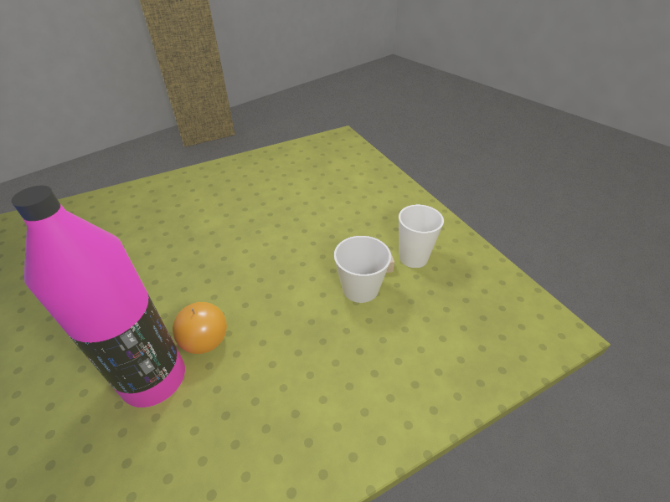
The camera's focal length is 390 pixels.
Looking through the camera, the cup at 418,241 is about 64.0 cm away.
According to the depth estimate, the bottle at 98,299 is 37.7 cm from the camera.
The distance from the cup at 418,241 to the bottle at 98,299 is 45.4 cm.
